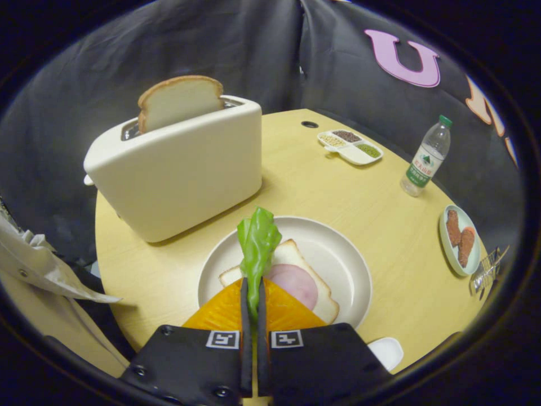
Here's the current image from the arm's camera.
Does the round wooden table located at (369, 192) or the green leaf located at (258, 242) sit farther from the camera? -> the round wooden table
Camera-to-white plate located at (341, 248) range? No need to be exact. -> 22 cm
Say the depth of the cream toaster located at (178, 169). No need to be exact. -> 17 cm
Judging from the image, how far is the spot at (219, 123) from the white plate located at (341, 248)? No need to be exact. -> 22 cm
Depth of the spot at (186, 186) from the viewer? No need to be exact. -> 19 cm
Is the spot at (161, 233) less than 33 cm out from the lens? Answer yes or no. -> yes
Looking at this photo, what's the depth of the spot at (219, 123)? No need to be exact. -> 16 cm
